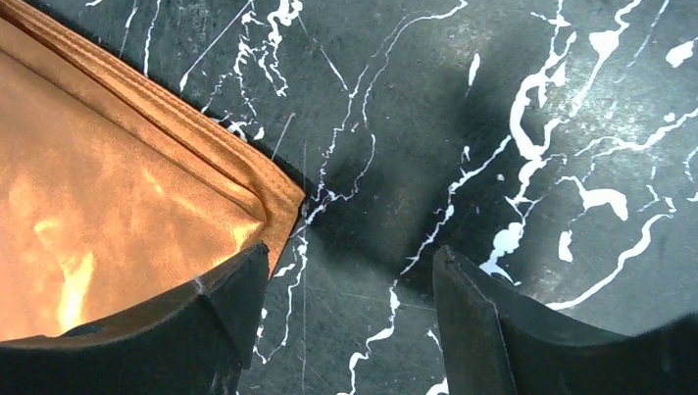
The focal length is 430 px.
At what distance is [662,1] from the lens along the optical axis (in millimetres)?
118

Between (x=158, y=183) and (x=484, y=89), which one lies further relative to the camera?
(x=158, y=183)

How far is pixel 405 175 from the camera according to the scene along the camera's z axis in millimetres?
157

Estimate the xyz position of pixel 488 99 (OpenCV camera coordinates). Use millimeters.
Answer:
(47, -33, 141)

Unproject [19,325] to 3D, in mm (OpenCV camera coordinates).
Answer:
(-192, 75, 254)

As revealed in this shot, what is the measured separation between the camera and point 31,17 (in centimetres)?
19.3

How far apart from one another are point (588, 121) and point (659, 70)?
0.02 metres

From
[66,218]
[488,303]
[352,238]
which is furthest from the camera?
[66,218]

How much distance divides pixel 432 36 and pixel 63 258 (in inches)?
8.50

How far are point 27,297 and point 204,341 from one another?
8.53 inches

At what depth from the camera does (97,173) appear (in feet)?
0.67

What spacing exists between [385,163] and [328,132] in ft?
0.08

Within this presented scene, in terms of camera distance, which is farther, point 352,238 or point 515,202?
point 352,238

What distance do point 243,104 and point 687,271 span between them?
170 millimetres

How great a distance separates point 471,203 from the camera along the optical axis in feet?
0.50

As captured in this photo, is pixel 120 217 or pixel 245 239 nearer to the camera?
pixel 245 239

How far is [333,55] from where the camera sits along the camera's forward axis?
15.4 centimetres

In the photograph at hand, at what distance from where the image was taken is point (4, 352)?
4.3 centimetres

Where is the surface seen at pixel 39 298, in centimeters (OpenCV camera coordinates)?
(-17.3, 5.7, 24.3)

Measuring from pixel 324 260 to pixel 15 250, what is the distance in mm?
182

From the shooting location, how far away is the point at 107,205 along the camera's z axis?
208 mm

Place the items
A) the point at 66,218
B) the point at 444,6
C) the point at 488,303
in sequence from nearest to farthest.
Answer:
the point at 488,303
the point at 444,6
the point at 66,218

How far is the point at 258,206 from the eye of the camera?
179 mm
